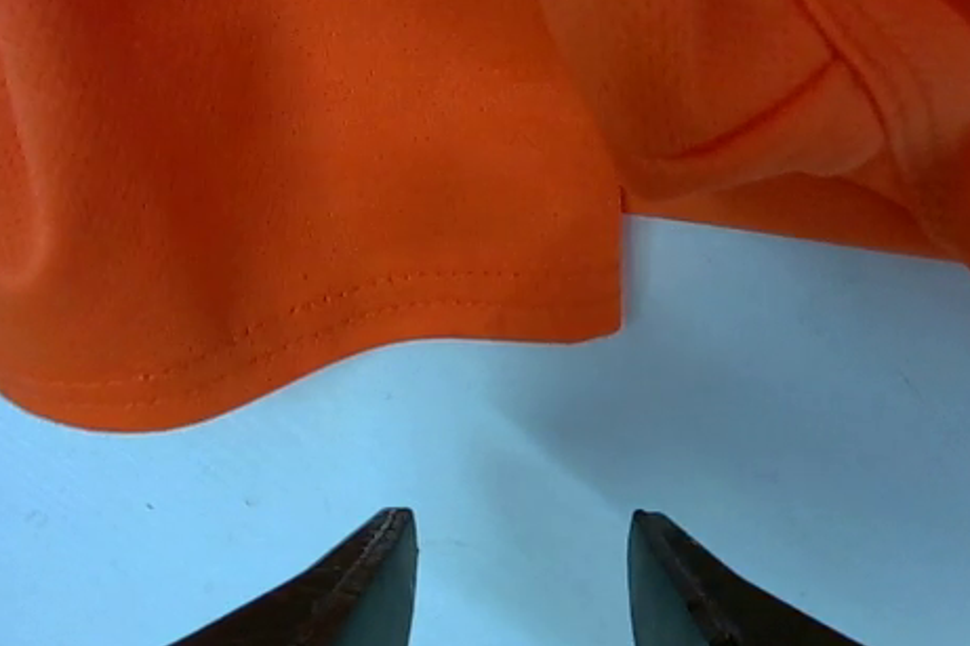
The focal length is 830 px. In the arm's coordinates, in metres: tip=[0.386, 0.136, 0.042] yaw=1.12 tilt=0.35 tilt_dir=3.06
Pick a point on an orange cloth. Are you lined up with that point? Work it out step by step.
Orange cloth: pixel (186, 156)
Going straight down, the gripper lands at: (542, 423)
Offset right in the image ≈ -0.056 m
Offset up in the image ≈ 0.062 m
Image right, in the arm's axes = (cos(yaw), sin(yaw)) = (cos(1.12), sin(1.12)) = (0.436, 0.900)
Image up, in the arm's axes = (-sin(yaw), cos(yaw)) = (-0.900, 0.436)
Move = offset right × image right + offset up × image up = -0.056 × (0.436, 0.900) + 0.062 × (-0.900, 0.436) = (-0.080, -0.023) m
Goal = tip + move = (0.386, 0.136) + (-0.080, -0.023) = (0.306, 0.113) m
Length of the move = √((-0.080)² + (-0.023)²) = 0.083 m
Lined up (within 0.02 m)? 0.083 ≥ 0.02, so no
